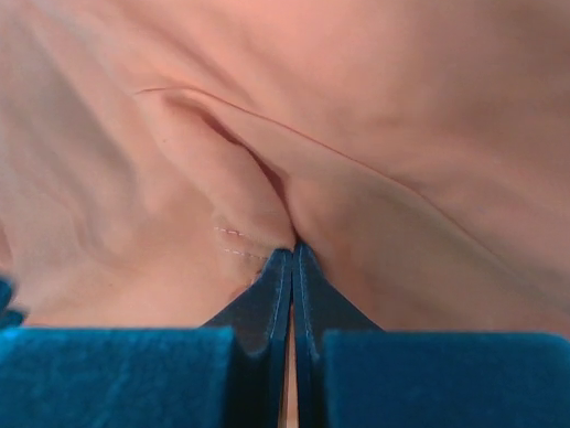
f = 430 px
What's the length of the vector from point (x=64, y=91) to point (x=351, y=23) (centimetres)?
About 12.3 centimetres.

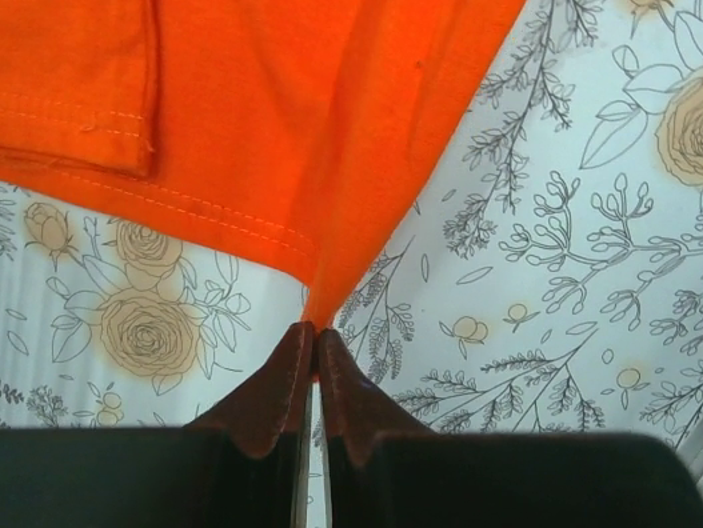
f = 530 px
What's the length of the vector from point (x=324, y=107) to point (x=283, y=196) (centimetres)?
About 3.5 centimetres.

